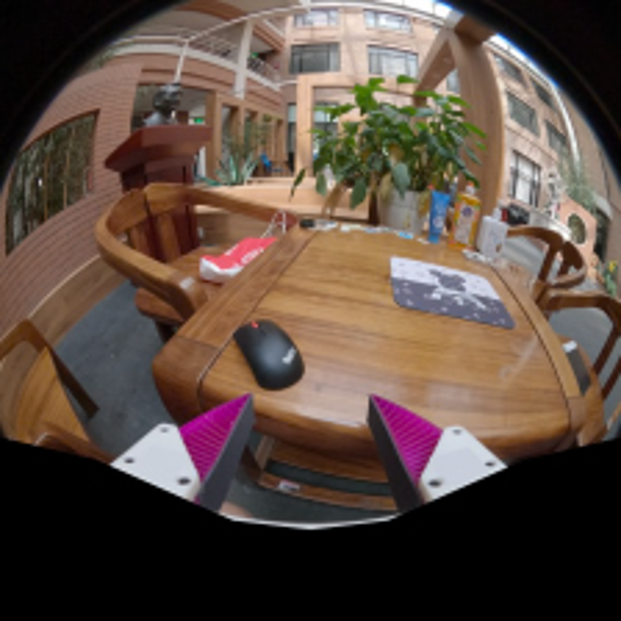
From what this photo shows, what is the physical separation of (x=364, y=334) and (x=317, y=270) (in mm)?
189

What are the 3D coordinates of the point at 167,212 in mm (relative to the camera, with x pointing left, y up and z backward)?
(620, 424, -853)

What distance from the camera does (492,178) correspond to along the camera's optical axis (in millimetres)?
1161

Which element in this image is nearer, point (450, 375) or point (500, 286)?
point (450, 375)

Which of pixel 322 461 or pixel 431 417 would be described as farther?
pixel 322 461

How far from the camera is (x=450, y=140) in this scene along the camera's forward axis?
0.788 m

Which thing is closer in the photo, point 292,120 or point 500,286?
point 500,286

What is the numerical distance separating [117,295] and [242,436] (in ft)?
6.410

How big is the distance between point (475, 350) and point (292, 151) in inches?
331.33

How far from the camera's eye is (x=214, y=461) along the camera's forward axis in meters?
0.079

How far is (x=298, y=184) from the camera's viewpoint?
3.522ft

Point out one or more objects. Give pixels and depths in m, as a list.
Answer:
- potted plant (383, 145): 0.862 m
- black computer mouse (270, 353): 0.245 m
- round-cornered wooden table (375, 311): 0.353 m

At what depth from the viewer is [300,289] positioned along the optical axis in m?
0.396

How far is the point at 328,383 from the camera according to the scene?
243 mm

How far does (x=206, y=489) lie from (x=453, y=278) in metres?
0.539

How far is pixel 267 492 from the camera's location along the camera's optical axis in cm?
53.5

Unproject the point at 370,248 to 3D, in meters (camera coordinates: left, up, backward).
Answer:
(-0.145, 0.151, -0.569)

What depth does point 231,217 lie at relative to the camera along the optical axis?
1891 millimetres
